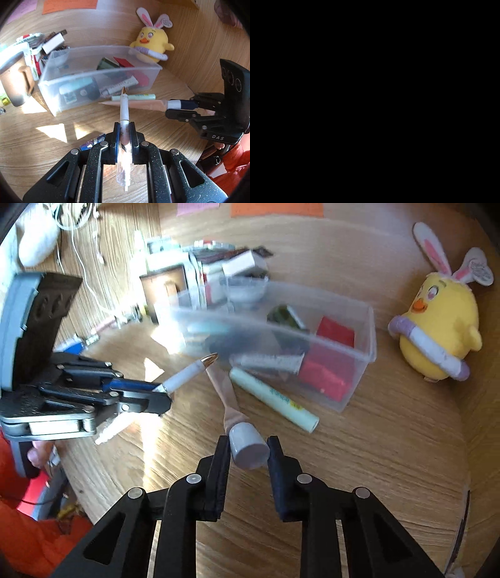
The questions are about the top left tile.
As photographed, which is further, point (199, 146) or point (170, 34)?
point (170, 34)

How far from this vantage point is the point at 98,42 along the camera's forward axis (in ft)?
1.112

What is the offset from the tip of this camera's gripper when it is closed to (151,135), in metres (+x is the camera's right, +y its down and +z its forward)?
(0.050, 0.029, 0.038)

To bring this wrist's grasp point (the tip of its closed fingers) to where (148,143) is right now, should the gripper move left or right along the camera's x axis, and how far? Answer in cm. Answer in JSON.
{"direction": "right", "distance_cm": 2.1}

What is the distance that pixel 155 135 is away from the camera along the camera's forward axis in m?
0.169

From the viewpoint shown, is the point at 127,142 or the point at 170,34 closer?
the point at 127,142

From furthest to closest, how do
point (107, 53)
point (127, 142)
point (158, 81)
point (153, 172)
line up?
point (158, 81) > point (107, 53) > point (127, 142) > point (153, 172)

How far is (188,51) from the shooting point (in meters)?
0.298

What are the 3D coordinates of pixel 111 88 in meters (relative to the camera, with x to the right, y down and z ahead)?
(-0.027, -0.025, 0.189)

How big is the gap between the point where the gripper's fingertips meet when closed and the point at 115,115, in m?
0.058

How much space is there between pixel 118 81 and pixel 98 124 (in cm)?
8.9

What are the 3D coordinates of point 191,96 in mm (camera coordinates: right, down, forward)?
(249, -18, 301)

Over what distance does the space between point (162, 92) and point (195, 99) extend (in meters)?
0.129

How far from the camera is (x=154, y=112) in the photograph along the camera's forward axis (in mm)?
210

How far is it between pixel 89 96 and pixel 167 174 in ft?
0.562

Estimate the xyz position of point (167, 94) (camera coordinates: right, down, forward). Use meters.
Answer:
(0.128, -0.021, 0.272)

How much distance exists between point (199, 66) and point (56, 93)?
453mm

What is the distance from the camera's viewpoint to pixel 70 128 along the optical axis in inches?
5.67

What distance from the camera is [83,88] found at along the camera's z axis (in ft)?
0.492

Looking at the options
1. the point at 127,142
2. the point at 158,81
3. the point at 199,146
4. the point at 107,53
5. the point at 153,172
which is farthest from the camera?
the point at 158,81

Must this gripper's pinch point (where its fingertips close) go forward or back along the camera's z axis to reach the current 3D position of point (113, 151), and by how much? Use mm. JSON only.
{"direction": "back", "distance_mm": 57}

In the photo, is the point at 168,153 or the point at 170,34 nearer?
the point at 168,153

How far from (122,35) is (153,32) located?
0.474 feet

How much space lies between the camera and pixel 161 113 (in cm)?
21.1

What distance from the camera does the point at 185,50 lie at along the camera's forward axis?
1.011 ft

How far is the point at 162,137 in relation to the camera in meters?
0.167

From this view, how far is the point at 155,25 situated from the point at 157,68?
291 mm
